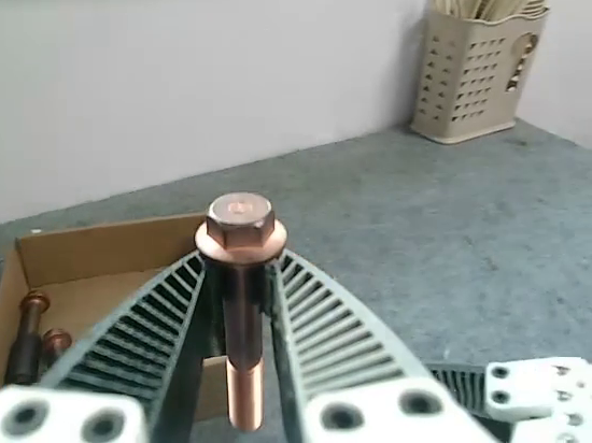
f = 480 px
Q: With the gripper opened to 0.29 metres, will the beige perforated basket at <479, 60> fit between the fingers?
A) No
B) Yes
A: B
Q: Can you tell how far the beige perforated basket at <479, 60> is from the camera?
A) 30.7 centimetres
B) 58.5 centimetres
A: B
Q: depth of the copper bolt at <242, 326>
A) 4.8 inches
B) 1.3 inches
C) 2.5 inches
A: A
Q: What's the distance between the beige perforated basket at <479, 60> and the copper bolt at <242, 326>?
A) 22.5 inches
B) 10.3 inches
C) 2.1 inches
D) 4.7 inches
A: A
